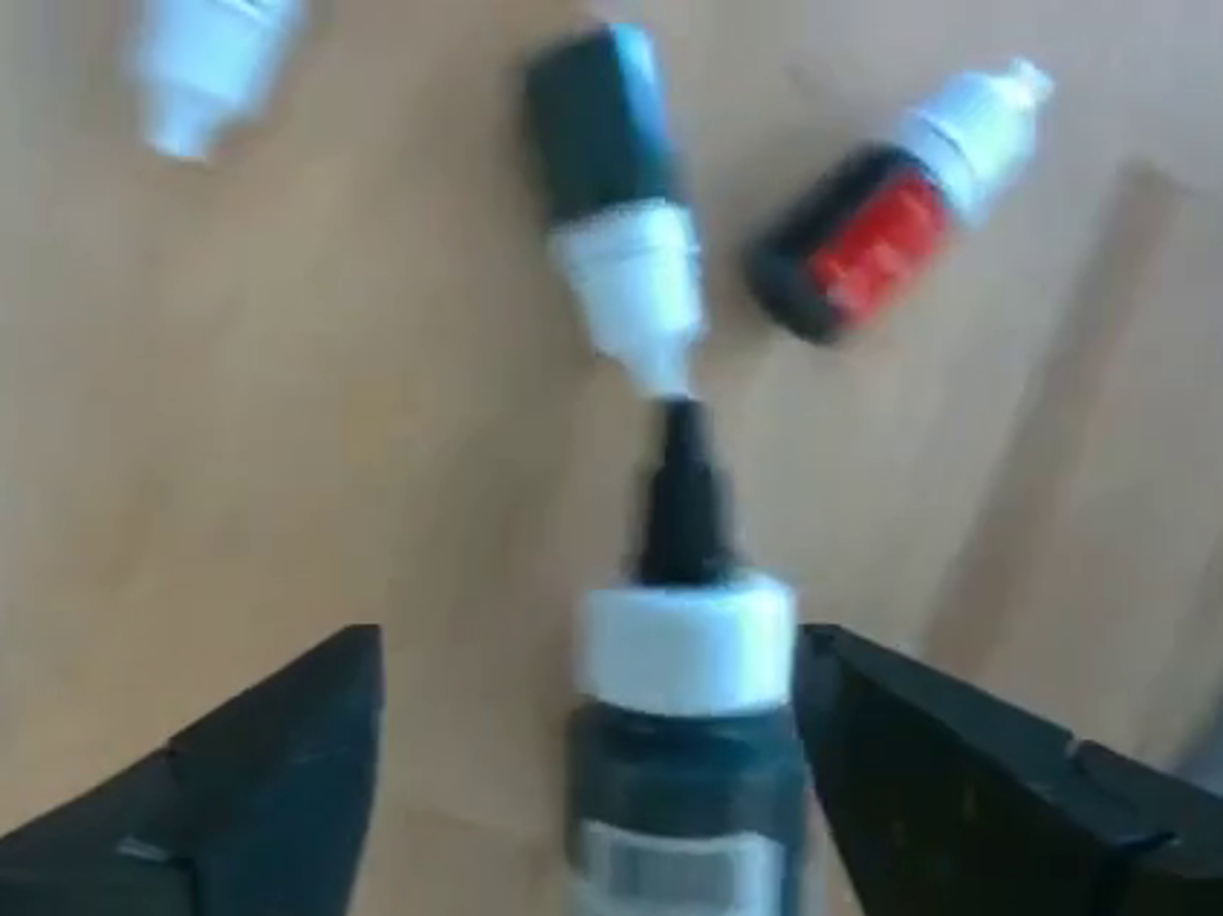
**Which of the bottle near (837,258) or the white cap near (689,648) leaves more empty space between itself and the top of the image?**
the white cap

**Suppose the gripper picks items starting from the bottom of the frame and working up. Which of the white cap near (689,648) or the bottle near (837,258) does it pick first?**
the white cap

